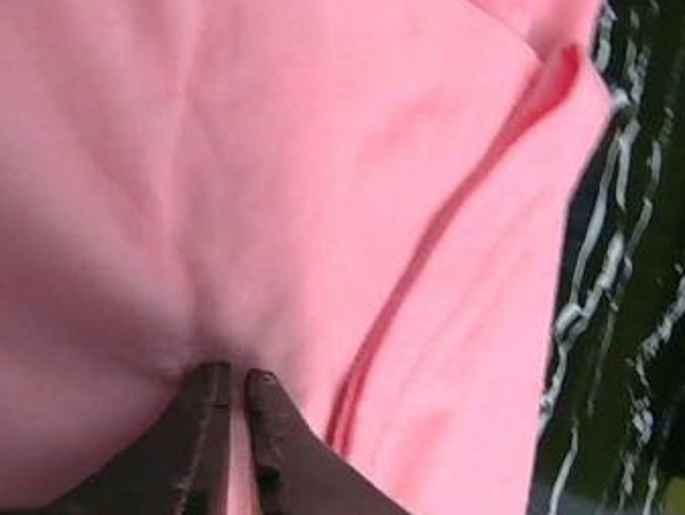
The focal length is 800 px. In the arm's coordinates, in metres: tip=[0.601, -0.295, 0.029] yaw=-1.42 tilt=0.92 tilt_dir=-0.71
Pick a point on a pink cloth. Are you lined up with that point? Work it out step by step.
Pink cloth: pixel (133, 82)
Where the gripper would land if lowered vertically: (199, 363)
Offset right in the image ≈ -0.021 m
Offset up in the image ≈ 0.056 m
Image right, in the arm's axes = (cos(yaw), sin(yaw)) = (cos(-1.42), sin(-1.42)) = (0.150, -0.989)
Image up, in the arm's axes = (-sin(yaw), cos(yaw)) = (0.989, 0.150)
Move = offset right × image right + offset up × image up = -0.021 × (0.150, -0.989) + 0.056 × (0.989, 0.150) = (0.052, 0.029) m
Target = tip + move = (0.601, -0.295) + (0.052, 0.029) = (0.653, -0.266) m
Length of the move = √(0.052² + 0.029²) = 0.060 m
Lined up (within 0.02 m)? 0.060 ≥ 0.02, so no
